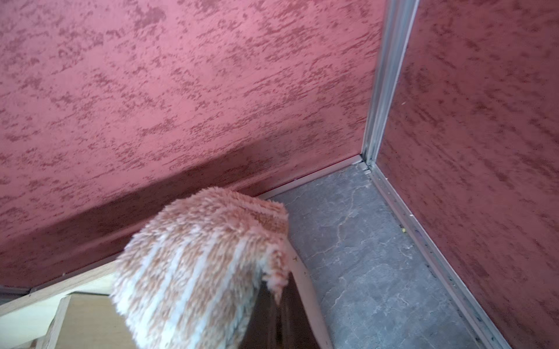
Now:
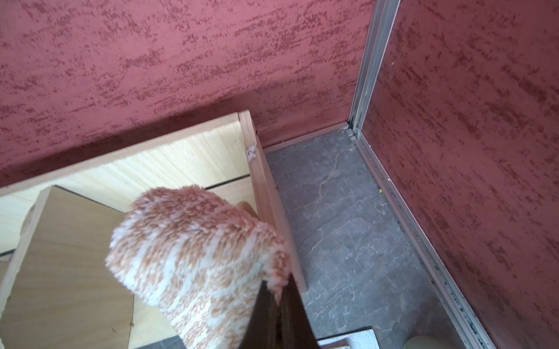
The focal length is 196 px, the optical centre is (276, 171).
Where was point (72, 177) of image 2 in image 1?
[92, 281]
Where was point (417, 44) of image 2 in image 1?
[428, 88]
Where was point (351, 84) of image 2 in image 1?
[361, 121]
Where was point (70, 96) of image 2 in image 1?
[92, 166]
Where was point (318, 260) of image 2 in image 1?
[342, 314]
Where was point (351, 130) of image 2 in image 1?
[365, 163]
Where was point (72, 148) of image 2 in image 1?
[93, 208]
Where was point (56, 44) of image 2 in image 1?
[81, 126]
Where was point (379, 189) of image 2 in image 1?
[402, 228]
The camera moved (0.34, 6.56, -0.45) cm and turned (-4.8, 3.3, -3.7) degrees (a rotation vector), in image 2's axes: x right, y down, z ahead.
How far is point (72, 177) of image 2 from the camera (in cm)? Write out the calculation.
Same point in image 1: (92, 281)
Lens distortion: small, but non-square pixels can throw off triangulation
Depth by eye: about 18.8 cm
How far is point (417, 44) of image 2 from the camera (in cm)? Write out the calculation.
Same point in image 1: (428, 88)
Lens distortion: small, but non-square pixels can throw off triangulation
Depth by eye: about 35.4 cm
